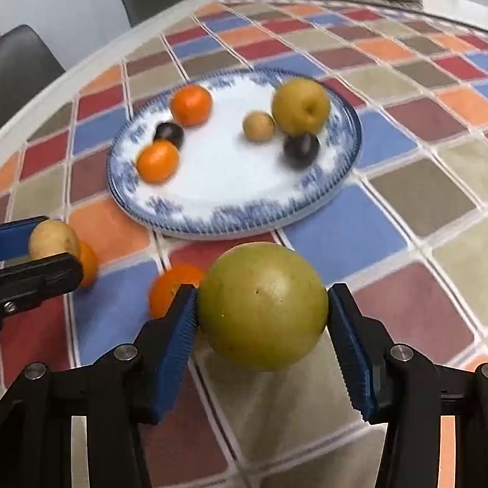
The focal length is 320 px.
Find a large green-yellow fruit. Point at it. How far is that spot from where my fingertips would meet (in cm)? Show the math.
Where the fingertips would meet: pixel (265, 293), depth ≈ 12.9 cm
Large green-yellow fruit: pixel (262, 305), depth ≈ 9.9 cm
Ahead = object depth - fingertip depth = 9.9 - 12.9 = -3.0 cm
Right of the fingertips ≈ -0.1 cm
Down from the fingertips ≈ -0.5 cm
Straight-line distance = sqrt(ahead^2 + right^2 + down^2) = sqrt((-3.0)^2 + (-0.1)^2 + (-0.5)^2) = 3.0 cm
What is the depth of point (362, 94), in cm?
31.1
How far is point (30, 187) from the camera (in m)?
0.27
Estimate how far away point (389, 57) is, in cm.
36.9
